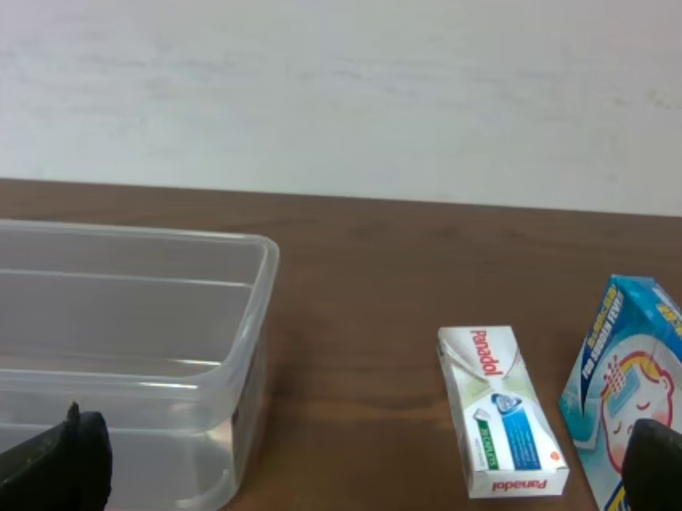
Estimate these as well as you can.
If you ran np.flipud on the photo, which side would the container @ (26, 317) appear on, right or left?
left
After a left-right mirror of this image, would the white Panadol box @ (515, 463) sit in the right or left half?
left
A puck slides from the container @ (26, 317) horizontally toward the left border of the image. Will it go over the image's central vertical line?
no
